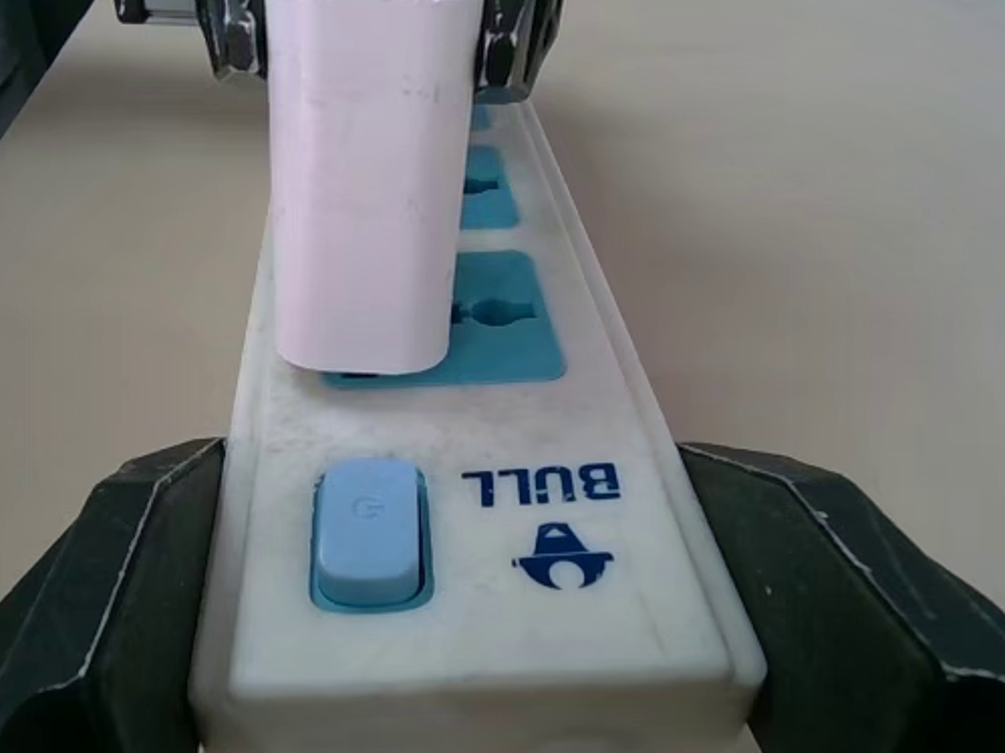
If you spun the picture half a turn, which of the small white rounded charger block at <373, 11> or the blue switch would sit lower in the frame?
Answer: the small white rounded charger block
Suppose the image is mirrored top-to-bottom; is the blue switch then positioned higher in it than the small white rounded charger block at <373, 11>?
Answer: yes
